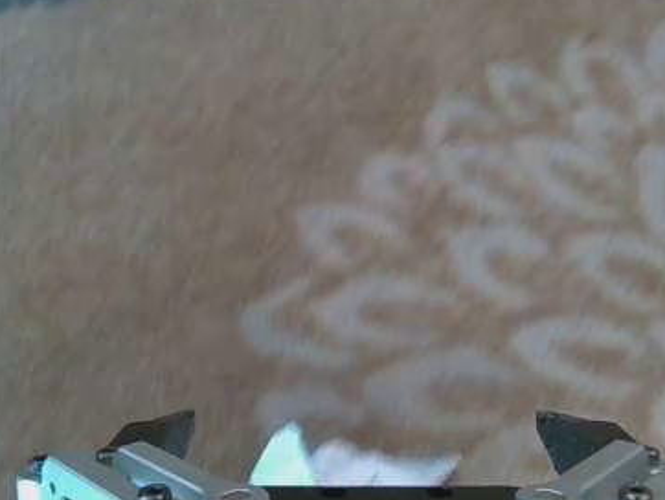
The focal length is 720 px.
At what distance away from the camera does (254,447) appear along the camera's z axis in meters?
0.291

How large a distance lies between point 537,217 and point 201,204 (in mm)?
167

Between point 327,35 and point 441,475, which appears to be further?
point 327,35

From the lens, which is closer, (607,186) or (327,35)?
(607,186)

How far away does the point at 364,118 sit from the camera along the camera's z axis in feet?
1.291

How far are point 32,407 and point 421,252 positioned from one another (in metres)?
0.187

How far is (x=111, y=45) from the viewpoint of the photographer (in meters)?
0.463

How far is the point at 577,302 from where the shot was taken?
308 mm

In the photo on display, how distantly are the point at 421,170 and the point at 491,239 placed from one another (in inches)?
2.18

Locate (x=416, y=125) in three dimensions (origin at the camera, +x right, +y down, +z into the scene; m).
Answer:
(0.045, -0.066, 0.385)

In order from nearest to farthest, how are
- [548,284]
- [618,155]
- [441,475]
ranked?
[441,475], [548,284], [618,155]

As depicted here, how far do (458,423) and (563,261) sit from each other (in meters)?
0.091

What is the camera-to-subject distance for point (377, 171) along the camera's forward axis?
0.370 metres

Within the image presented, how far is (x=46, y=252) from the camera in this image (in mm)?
366

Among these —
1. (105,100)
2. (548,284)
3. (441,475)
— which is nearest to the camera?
(441,475)

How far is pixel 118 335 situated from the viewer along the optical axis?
332mm

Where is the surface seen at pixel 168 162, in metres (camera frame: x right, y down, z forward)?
(-0.089, -0.047, 0.394)

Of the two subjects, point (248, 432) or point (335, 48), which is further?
point (335, 48)

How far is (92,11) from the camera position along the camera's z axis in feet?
1.600

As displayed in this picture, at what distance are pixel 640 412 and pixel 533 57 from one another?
21.3cm

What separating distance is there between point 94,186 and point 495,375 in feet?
0.766

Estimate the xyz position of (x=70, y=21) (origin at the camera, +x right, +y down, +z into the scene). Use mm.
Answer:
(-175, -153, 484)

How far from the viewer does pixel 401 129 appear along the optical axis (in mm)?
385
